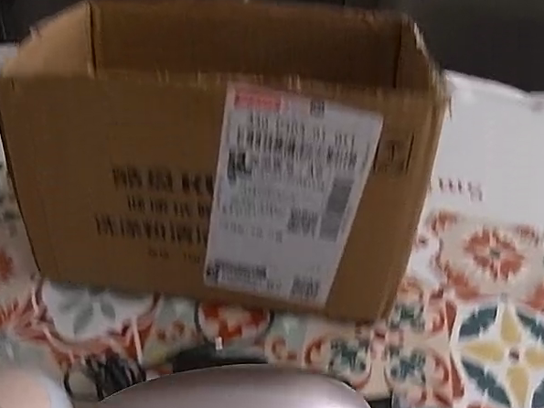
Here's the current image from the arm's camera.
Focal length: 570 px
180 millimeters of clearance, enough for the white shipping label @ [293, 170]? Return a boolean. True
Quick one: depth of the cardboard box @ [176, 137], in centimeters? 28.1 centimeters
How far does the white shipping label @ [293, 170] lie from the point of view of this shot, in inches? 11.0 inches
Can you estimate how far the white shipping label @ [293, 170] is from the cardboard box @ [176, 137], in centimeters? 6.2 centimeters
